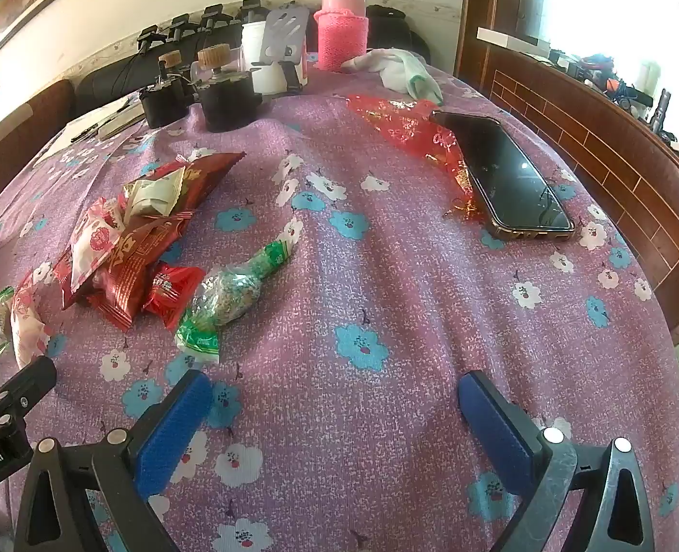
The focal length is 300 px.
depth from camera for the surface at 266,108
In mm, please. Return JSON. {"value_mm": 276}
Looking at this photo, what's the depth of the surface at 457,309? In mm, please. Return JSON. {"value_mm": 134}
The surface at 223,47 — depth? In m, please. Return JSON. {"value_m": 0.212}
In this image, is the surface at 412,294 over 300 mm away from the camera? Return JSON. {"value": false}
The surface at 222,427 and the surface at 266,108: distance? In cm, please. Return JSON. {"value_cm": 30.1}
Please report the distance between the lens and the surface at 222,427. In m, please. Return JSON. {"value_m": 0.097}
